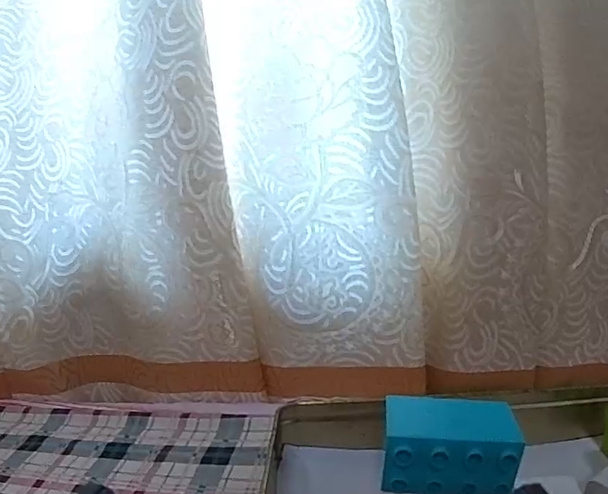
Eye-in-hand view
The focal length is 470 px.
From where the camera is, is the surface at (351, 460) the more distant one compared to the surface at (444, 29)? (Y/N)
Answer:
N
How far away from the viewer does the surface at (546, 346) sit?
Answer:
About 14.6 inches from the camera.
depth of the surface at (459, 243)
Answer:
14.4 inches.
